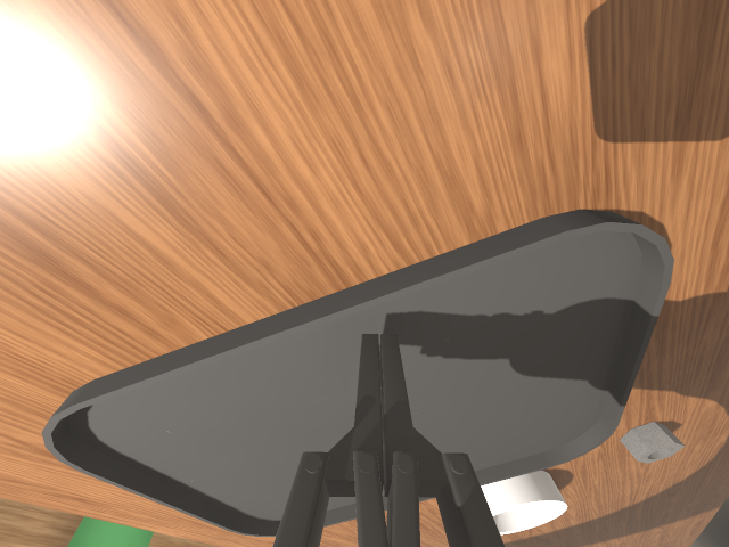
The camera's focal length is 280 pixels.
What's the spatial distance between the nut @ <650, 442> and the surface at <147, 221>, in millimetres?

~369 millimetres.

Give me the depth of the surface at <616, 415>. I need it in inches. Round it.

~7 inches.

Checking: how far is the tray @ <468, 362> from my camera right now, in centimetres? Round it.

~16 centimetres.

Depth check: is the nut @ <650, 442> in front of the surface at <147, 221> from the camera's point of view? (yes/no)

No.

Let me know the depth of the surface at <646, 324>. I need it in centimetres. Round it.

~14 centimetres.

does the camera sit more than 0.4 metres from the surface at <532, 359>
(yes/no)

No.

